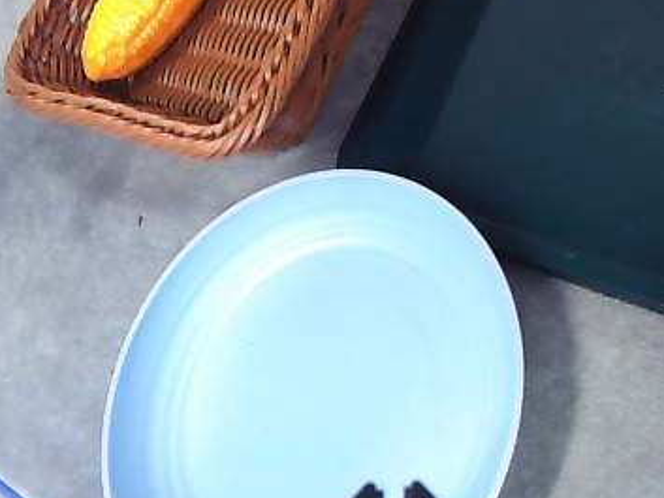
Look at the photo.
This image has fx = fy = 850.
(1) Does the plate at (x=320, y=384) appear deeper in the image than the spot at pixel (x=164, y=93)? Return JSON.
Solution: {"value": false}
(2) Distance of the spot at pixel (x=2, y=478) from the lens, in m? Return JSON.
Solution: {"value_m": 0.445}
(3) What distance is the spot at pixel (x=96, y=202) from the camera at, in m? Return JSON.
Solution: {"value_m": 0.486}
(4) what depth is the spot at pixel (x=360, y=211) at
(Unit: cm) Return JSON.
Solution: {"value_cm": 37.1}
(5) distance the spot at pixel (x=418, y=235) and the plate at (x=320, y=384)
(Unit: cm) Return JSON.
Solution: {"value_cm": 7.7}
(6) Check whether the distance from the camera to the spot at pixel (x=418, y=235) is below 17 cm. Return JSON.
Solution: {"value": false}
